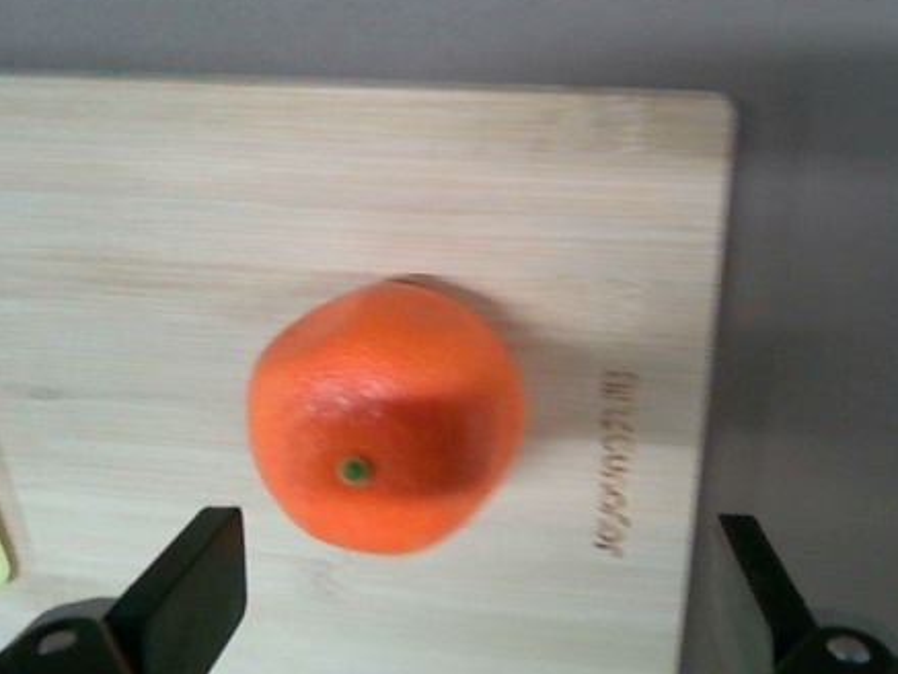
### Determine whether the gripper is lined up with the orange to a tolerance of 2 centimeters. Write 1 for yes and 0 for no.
0

